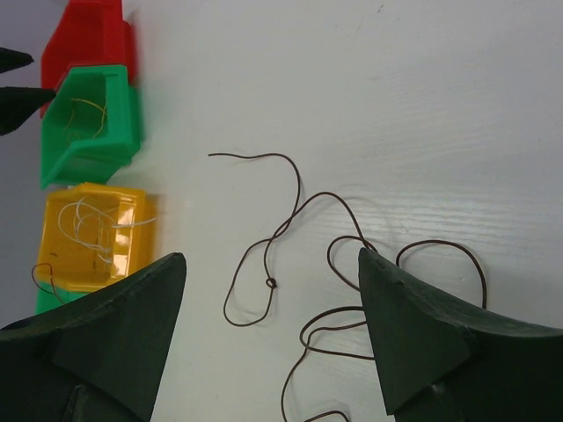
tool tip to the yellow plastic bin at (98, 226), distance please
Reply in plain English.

Approximately 43.9 centimetres.

